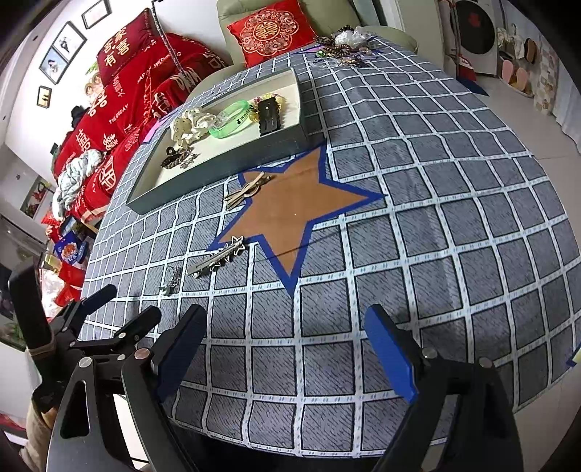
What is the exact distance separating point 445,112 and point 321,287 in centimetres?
25.2

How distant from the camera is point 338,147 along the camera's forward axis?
203mm

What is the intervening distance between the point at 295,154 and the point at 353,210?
0.100m

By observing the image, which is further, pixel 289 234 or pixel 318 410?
pixel 289 234

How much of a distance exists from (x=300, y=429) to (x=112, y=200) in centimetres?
59.6

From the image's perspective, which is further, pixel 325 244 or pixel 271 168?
pixel 271 168

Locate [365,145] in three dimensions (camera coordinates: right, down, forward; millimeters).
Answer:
(79, -101, 194)

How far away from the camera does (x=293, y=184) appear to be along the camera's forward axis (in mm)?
206

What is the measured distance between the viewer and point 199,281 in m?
0.202

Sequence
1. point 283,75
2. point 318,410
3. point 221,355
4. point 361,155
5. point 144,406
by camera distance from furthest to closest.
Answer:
point 283,75 > point 361,155 > point 221,355 > point 318,410 > point 144,406

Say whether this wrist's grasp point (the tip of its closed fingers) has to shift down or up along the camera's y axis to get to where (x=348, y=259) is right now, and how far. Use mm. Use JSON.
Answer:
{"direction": "up", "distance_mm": 28}

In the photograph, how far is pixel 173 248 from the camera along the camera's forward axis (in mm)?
240

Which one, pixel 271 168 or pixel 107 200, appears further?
pixel 107 200

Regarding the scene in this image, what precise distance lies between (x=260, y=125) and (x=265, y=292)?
0.218 metres

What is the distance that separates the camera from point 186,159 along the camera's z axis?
0.320m

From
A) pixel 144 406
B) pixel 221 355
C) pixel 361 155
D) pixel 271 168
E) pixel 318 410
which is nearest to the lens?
pixel 144 406

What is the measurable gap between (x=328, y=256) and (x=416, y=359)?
106mm

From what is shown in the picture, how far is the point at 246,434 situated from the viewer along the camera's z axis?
0.400 feet

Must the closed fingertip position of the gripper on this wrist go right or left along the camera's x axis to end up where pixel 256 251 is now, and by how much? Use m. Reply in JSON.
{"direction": "left", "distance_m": 0.025}

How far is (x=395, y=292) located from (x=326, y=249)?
61mm

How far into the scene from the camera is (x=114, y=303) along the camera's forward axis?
0.834 ft

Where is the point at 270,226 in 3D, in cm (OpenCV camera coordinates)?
(-1.2, -1.9, 19.6)

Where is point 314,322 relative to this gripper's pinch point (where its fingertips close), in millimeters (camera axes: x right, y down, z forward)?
(19, 14, 17)

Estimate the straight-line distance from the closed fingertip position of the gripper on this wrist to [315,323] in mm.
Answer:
30

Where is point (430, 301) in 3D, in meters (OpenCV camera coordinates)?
(0.096, 0.035, 0.121)

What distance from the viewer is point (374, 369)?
119 millimetres

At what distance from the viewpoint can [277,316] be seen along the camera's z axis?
0.157m
